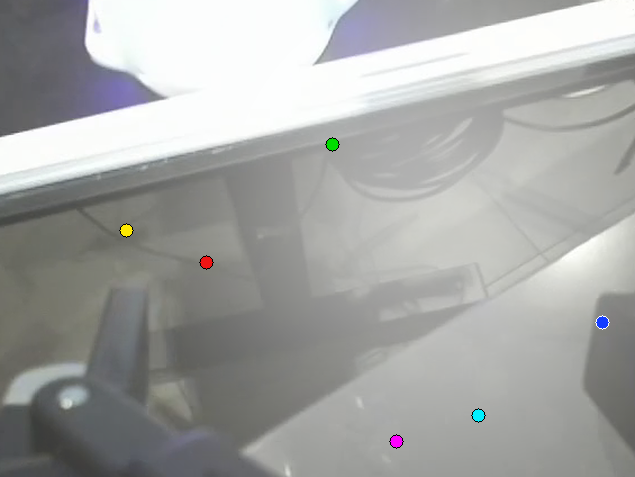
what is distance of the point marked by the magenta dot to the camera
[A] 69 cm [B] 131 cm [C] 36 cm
[C] 36 cm
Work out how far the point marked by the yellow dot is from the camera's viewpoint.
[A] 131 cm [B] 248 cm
[A] 131 cm
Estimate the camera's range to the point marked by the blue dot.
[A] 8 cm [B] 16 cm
[B] 16 cm
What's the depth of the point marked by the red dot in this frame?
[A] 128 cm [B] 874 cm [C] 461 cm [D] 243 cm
[A] 128 cm
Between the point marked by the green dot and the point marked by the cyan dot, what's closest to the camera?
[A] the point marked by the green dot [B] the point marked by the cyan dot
[B] the point marked by the cyan dot
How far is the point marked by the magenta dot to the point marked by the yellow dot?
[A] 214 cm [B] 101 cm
[B] 101 cm
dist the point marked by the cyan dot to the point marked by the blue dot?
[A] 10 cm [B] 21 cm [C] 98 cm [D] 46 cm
[B] 21 cm
